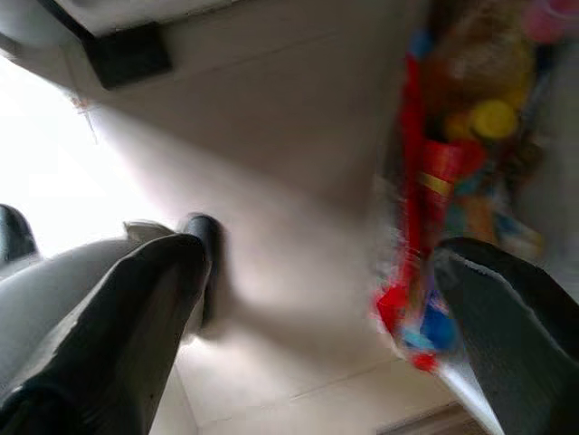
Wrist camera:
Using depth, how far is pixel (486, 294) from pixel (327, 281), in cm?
about 60.4 centimetres
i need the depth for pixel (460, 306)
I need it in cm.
about 8.8 centimetres
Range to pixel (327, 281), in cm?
about 67.0 centimetres
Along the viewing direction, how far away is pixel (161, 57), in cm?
about 58.3 centimetres
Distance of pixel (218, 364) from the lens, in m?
about 0.666 metres
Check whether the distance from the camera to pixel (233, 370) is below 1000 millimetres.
yes
